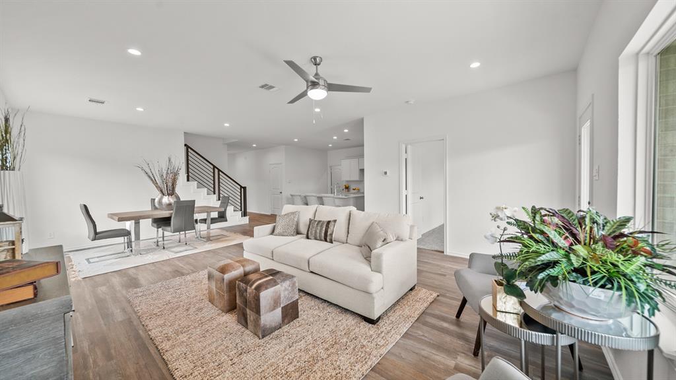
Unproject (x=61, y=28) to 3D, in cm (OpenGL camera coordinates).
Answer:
(-238, 139, -218)

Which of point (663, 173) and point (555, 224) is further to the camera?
point (663, 173)

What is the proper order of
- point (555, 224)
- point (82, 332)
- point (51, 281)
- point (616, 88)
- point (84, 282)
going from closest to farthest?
point (51, 281) < point (555, 224) < point (616, 88) < point (82, 332) < point (84, 282)

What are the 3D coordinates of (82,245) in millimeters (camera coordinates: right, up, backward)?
(-5176, -1129, -5133)

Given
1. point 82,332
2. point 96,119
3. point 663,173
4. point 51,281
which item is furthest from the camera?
point 96,119

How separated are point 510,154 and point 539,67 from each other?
117 cm

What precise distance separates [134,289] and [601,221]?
4.20m

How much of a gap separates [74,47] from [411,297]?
13.9 feet

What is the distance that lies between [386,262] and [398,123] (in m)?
3.23

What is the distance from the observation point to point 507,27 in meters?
2.31

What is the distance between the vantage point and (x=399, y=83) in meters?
3.56

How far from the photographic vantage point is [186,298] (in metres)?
2.76

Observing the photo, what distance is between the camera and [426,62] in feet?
9.64

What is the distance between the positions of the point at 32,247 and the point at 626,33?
8.27m

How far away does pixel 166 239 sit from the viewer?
5.66m

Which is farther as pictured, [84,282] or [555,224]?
[84,282]

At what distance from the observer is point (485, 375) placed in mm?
902

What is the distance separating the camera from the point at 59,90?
11.8ft

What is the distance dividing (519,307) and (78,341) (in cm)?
316

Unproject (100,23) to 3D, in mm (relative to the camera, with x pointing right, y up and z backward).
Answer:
(-2001, 1401, -2133)

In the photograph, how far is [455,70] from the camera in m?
3.18

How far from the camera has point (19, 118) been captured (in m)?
4.52

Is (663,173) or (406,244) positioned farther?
(406,244)
